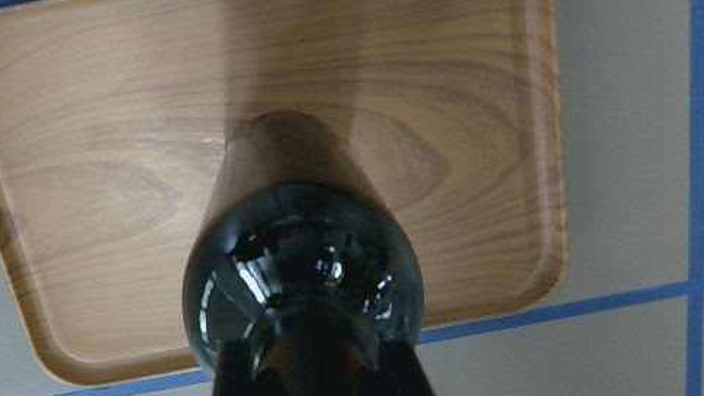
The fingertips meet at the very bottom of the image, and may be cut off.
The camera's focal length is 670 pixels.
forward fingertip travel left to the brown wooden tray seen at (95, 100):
20.0 centimetres
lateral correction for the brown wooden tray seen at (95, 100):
Left
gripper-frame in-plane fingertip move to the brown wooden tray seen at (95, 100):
Left 10.2 centimetres, up 5.7 centimetres
